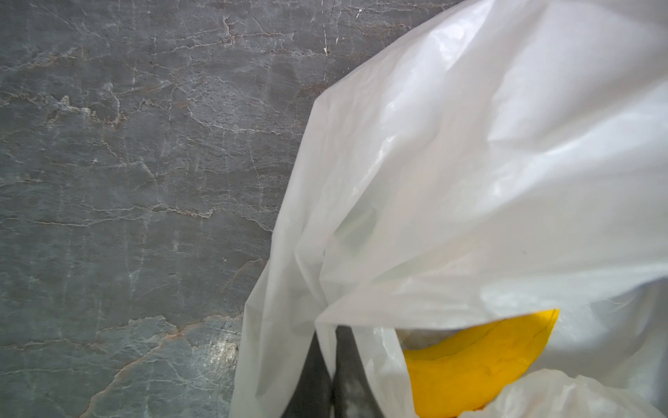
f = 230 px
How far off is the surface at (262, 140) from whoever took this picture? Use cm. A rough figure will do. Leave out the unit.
16
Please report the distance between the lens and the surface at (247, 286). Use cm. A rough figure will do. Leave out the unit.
15
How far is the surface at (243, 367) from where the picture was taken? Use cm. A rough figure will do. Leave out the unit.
14
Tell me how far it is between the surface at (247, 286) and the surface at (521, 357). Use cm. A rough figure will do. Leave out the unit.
16
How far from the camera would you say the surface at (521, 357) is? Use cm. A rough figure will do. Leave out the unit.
12
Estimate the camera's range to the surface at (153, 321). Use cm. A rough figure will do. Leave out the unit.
14
